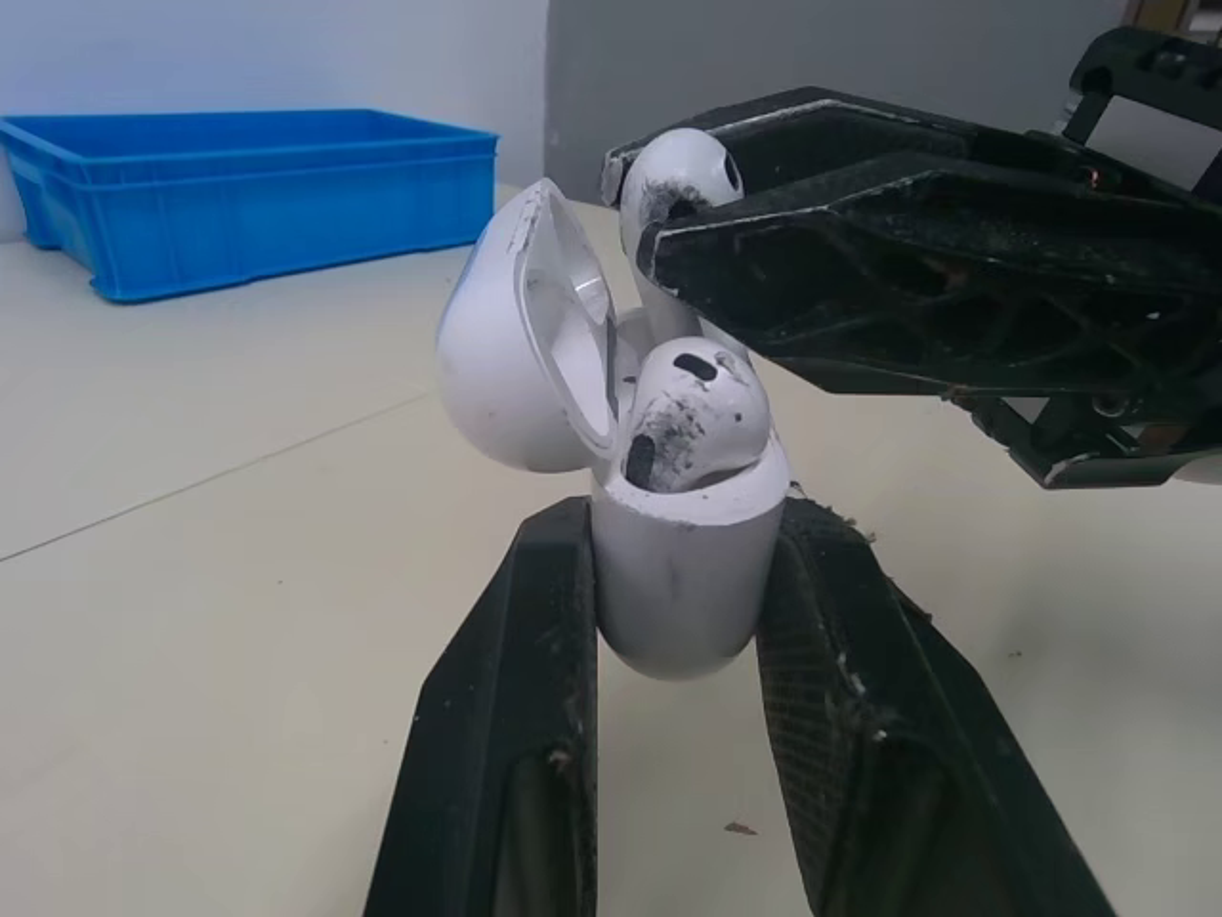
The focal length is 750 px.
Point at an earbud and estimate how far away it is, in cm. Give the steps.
Location: (701, 421)
Edges: (691, 489), (711, 341)
Size in the image = √((711 - 691)² + (489 - 341)²) = 149 px
Real size ≈ 1.5 cm
Depth = focal length · real size / size in the image = 750 · 1.5 / 149 = 7.6 cm
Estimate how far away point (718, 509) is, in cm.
7.1
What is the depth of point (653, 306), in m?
0.08
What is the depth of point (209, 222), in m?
0.47
